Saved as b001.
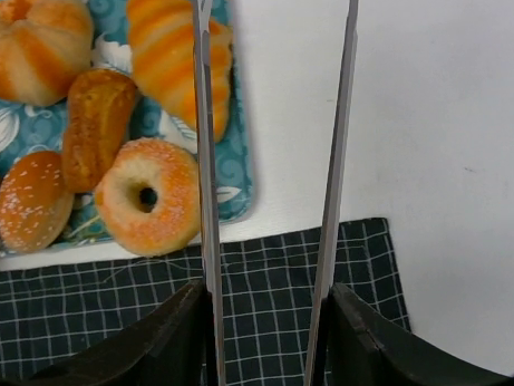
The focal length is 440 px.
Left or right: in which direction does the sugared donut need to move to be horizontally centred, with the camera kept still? Right
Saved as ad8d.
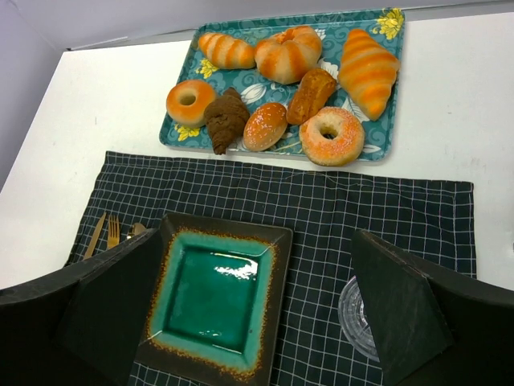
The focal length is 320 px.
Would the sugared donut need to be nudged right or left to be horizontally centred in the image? Left
